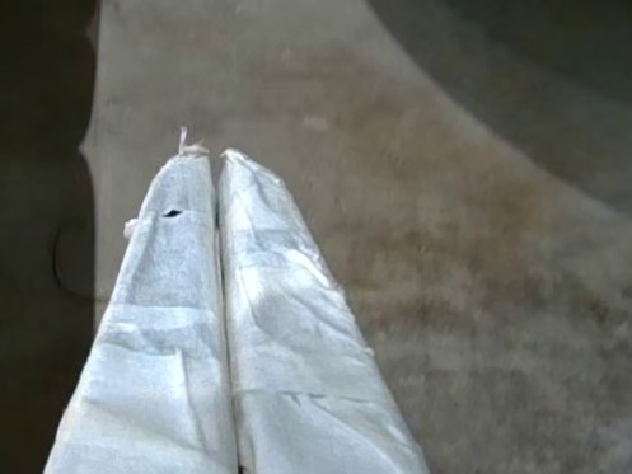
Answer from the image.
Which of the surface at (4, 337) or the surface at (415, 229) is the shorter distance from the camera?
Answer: surface at (4, 337)
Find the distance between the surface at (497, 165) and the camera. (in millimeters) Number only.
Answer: 947
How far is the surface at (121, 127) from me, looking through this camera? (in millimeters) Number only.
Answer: 845
